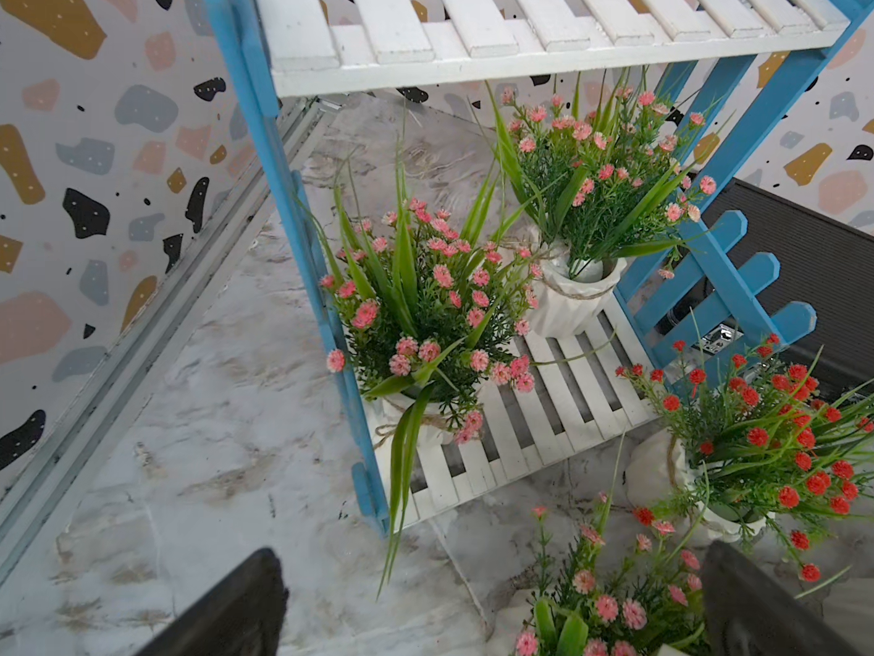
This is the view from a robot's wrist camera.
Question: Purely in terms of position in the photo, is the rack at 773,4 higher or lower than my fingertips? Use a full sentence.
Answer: In the photo, the rack at 773,4 appears higher than the fingertips.

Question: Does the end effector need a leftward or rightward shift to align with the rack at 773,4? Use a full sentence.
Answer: In the photo, the rack at 773,4 is found to the right of the gripper.

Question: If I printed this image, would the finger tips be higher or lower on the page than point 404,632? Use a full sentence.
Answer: The finger tips are higher in the image.

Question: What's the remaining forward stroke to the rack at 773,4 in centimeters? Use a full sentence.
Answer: Looking down the gripper's axis, the fingertips are behind the rack at 773,4 by 17.5 centimetres.

